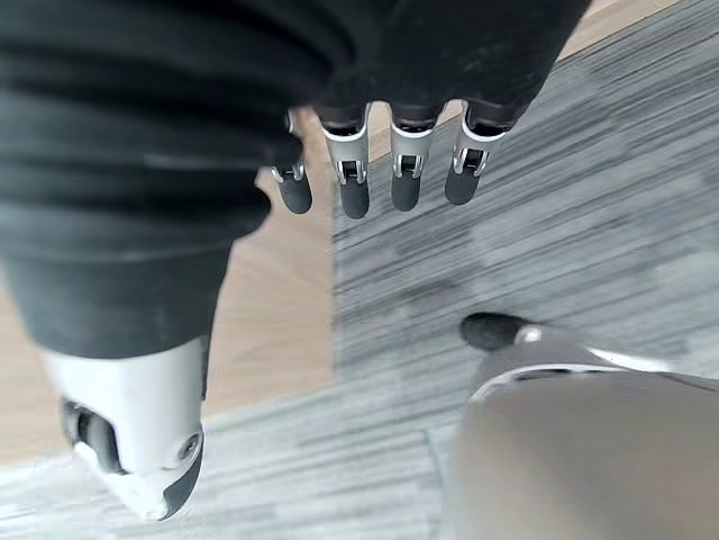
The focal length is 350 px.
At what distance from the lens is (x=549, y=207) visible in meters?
0.58

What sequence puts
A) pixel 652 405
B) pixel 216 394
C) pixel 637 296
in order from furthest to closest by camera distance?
pixel 637 296, pixel 216 394, pixel 652 405

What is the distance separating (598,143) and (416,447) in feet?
1.92

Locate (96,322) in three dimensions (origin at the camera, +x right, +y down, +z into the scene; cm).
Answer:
(-4.3, 0.6, 6.1)

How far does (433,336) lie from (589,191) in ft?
1.12

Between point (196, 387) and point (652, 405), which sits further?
point (652, 405)

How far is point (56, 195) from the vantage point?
46 mm

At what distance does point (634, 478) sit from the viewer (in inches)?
5.02

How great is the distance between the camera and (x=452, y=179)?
0.15m

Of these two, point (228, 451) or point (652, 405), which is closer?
point (652, 405)

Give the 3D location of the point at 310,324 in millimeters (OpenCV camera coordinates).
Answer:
(-55, 64, 598)

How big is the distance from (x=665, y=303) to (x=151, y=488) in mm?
663

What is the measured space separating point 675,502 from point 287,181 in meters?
0.18

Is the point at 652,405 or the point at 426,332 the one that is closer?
the point at 652,405

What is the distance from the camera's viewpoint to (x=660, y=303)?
1.678 ft

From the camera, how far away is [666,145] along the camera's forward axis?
52.9 cm

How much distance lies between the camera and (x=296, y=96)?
0.180ft

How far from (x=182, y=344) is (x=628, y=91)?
76.0 cm

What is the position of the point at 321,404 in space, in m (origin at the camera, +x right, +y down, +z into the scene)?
(-0.042, 0.232, 0.697)

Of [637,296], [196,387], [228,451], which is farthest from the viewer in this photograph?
[228,451]

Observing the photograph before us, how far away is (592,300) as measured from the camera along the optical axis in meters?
0.54

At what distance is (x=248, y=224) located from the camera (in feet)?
0.23

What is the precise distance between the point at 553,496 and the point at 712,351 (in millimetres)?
550
